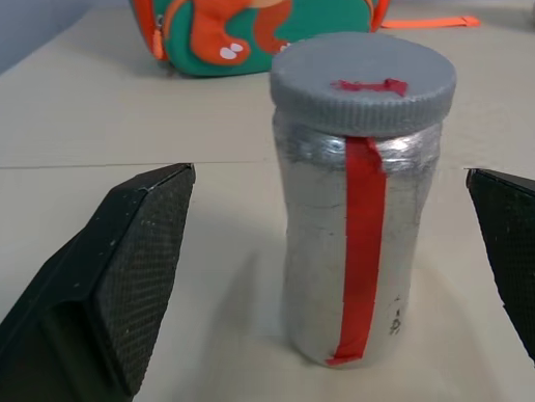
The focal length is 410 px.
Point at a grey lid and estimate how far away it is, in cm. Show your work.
Position in the image: (308, 72)
Edge pixels: (270, 81), (454, 88)
Apparent size = sqrt((454 - 270)**2 + (88 - 81)**2) = 184 px
Physical size ~ 4.2 cm
Distance from the camera = focal length * physical size / apparent size = 410 * 4.2 / 184 = 9.4 cm
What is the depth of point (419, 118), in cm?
8.8
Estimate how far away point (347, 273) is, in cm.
11.0
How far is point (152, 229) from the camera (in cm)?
7.5
